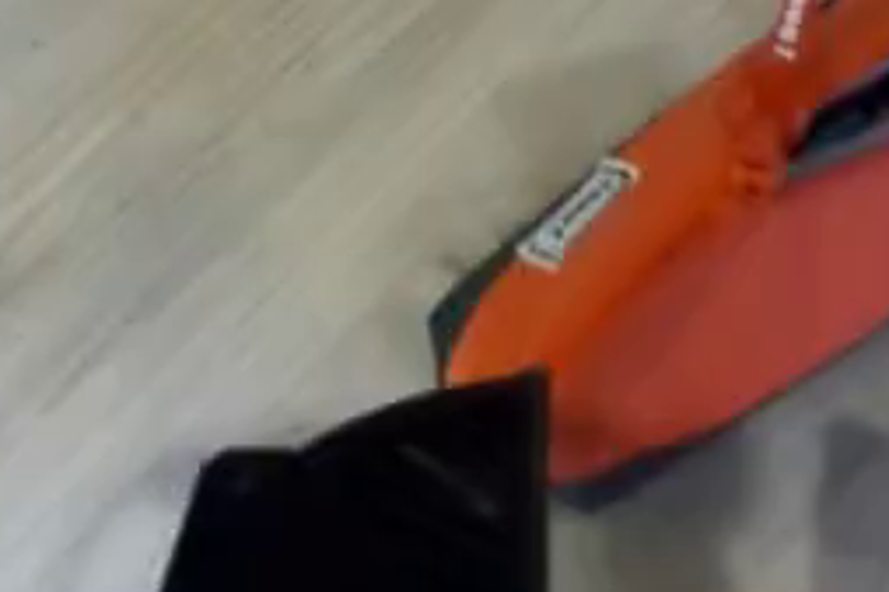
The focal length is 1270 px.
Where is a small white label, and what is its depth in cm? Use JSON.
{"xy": [544, 250], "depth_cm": 33.7}
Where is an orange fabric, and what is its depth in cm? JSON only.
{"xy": [698, 162], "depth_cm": 29.7}
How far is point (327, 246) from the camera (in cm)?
38.3
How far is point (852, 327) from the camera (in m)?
0.34
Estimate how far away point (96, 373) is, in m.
0.37
